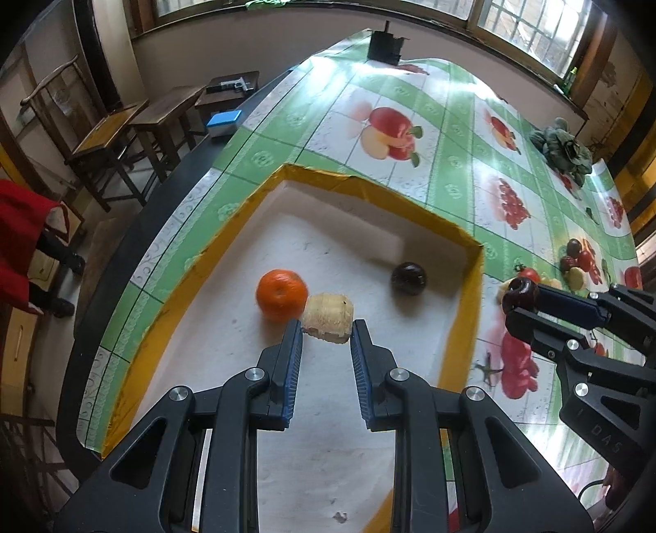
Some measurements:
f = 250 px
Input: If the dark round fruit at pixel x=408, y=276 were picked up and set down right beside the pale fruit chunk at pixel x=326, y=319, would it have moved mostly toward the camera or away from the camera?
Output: toward the camera
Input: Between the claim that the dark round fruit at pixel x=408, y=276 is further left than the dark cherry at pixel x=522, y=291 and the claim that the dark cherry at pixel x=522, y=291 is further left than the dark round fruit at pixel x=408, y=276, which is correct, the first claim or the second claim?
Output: the first claim
